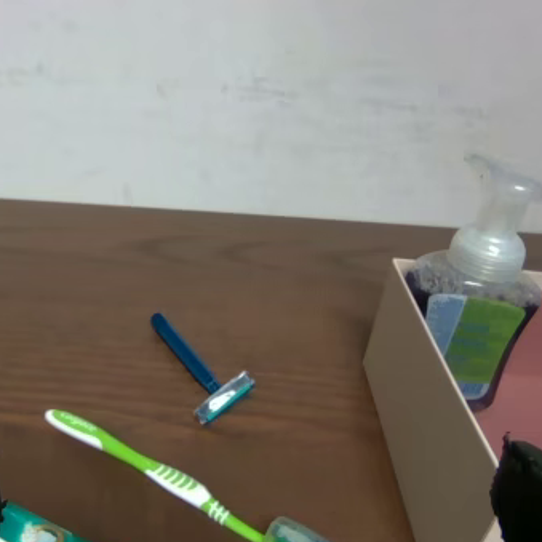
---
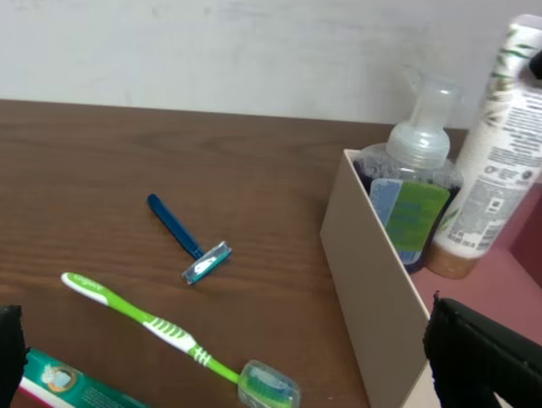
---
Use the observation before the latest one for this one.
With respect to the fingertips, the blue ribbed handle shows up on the left side of the frame.
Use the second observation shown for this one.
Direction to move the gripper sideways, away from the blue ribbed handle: right.
